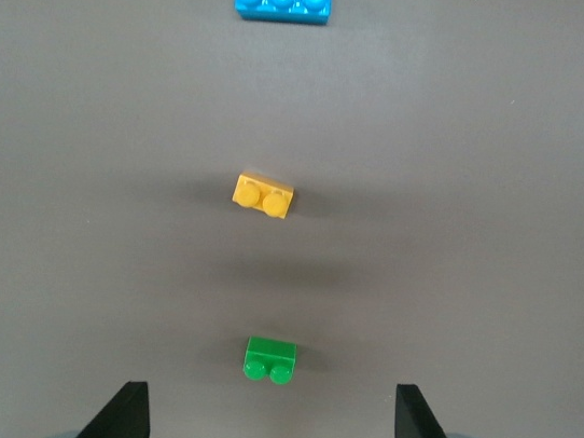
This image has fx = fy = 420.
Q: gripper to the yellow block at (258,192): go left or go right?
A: Left, that's it.
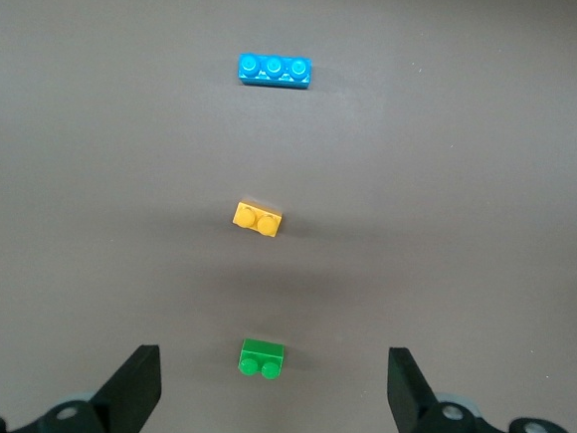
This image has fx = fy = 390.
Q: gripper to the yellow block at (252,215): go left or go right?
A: Left, that's it.
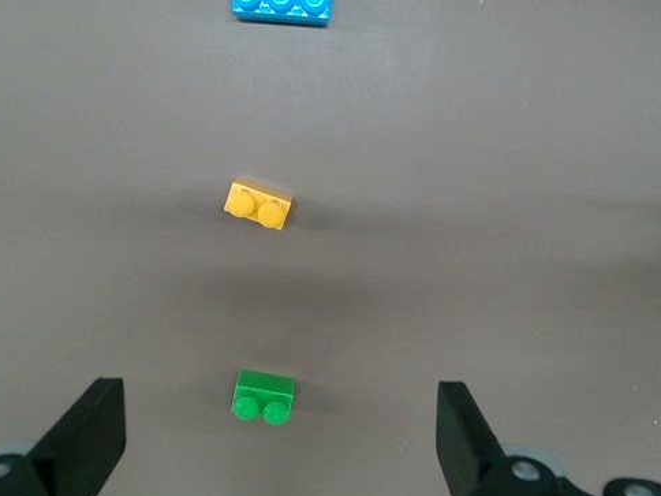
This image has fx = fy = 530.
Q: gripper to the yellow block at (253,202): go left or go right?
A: Left, that's it.
